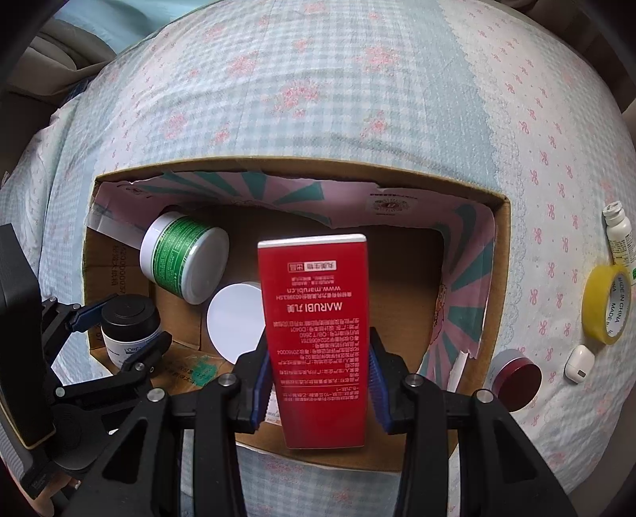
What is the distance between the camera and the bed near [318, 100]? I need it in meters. Maybe 0.201 m.
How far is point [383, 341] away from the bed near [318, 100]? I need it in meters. They're about 0.239 m apart.
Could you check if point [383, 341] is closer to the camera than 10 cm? no
